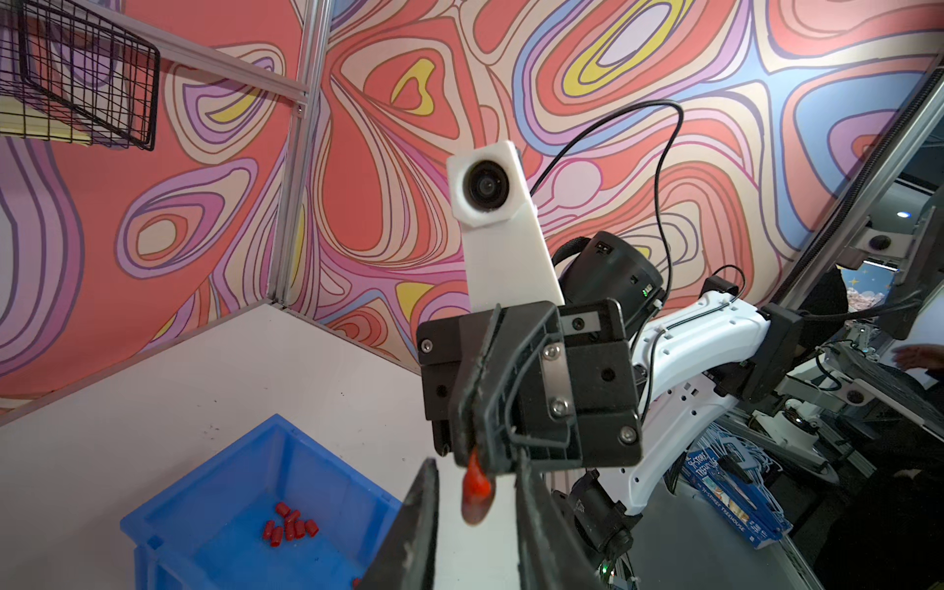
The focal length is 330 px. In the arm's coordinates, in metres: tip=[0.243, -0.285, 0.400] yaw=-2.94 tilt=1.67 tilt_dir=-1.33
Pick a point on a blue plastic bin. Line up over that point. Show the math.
Blue plastic bin: at (194, 529)
Where the gripper would land: (474, 476)
Error right in the picture ≈ -0.186 m
Error up in the picture ≈ 0.171 m, ignoring height (the point only appears below the landing spot because of the viewpoint)
Picture right, in the arm's axes = (cos(yaw), sin(yaw)) = (cos(-2.94), sin(-2.94)) = (-0.980, -0.200)
Picture up, in the arm's axes = (-sin(yaw), cos(yaw)) = (0.200, -0.980)
Move = error right × picture right + error up × picture up = -0.186 × (-0.980, -0.200) + 0.171 × (0.200, -0.980) = (0.216, -0.130) m
New position = tip + move = (0.243, -0.285) + (0.216, -0.130) = (0.459, -0.415) m
Length of the move = √(0.216² + (-0.130)²) = 0.252 m
Lined up before moving (within 0.02 m)? 0.252 ≥ 0.02, so no
